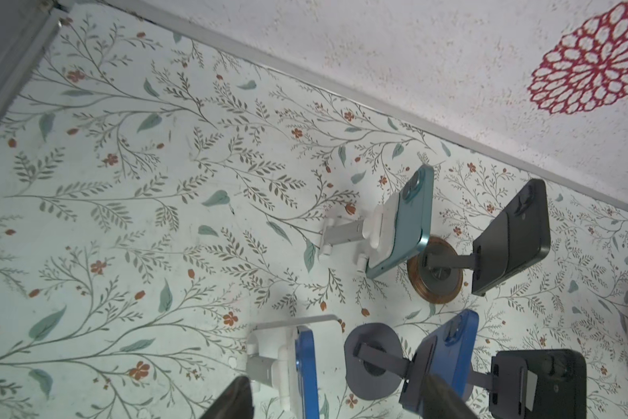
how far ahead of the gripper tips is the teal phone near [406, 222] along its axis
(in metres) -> Estimated 0.150 m.
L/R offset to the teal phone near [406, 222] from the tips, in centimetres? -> Roughly 6.0 cm right for the teal phone near [406, 222].
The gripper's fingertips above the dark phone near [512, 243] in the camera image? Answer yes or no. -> No.
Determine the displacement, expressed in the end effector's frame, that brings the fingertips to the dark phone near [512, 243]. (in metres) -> In the end effector's own frame, reaching the dark phone near [512, 243] takes a move of 0.165 m right, 0.030 m down and 0.159 m forward.
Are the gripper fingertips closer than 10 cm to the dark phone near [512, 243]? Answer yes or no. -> no
